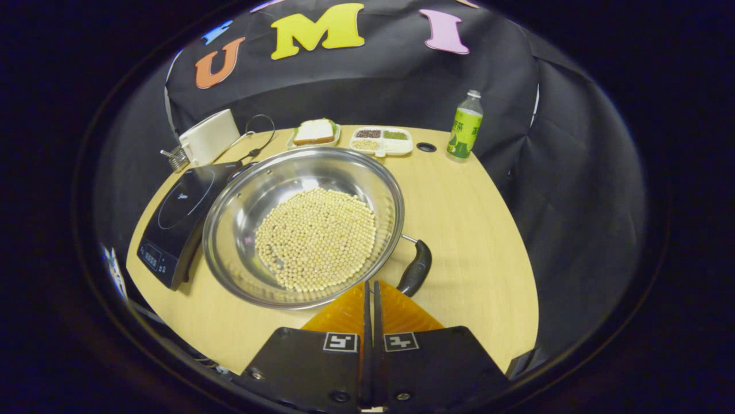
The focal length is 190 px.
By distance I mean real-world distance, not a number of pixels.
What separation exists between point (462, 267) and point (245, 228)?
0.33 metres

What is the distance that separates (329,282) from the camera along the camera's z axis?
201mm

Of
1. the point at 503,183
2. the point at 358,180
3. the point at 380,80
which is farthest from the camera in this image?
the point at 503,183

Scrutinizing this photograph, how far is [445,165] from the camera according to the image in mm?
394

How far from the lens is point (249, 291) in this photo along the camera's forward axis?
0.15 m

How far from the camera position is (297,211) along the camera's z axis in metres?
0.28

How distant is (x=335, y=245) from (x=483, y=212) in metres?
0.26

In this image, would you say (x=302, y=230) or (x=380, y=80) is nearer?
(x=302, y=230)

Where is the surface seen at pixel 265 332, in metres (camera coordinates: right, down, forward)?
(-0.130, 0.173, 0.158)

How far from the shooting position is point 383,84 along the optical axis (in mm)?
519

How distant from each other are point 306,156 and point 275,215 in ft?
0.42

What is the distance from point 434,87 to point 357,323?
762 millimetres

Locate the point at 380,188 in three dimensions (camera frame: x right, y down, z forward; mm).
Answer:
(17, -37, 262)

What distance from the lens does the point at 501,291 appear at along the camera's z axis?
0.19m

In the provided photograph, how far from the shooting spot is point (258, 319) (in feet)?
0.56

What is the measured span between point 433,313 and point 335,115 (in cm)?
74.2

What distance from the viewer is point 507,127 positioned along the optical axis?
538 millimetres

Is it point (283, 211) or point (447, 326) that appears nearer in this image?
point (447, 326)

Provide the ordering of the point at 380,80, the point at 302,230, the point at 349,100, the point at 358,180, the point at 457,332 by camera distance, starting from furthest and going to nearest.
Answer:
the point at 349,100 > the point at 380,80 > the point at 358,180 > the point at 302,230 > the point at 457,332

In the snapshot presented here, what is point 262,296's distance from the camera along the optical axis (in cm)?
15.6

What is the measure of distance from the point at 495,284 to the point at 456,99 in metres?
0.71

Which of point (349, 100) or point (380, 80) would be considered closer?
point (380, 80)

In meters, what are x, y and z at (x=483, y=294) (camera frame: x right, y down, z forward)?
(0.154, 0.126, 0.191)
